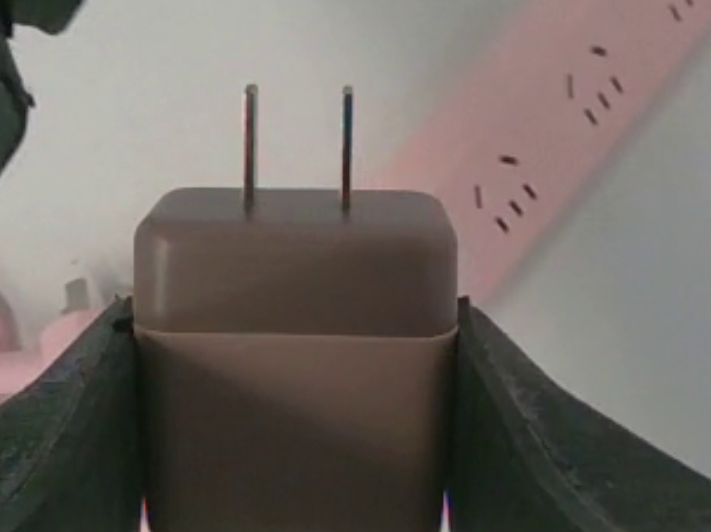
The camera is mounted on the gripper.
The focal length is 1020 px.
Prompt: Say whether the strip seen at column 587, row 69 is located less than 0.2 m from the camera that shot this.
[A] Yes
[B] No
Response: B

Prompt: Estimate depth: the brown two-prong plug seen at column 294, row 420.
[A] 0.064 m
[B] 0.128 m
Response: B

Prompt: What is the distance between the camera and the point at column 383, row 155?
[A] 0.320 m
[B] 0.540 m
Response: A

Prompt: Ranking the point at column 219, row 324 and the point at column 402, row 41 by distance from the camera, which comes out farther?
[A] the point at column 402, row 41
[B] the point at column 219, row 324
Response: A

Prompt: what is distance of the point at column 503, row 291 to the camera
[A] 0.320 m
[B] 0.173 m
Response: A

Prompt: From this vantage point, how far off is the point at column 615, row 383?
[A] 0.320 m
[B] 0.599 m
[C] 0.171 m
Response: A

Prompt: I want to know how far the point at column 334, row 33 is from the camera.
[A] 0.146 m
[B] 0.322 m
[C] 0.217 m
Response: B

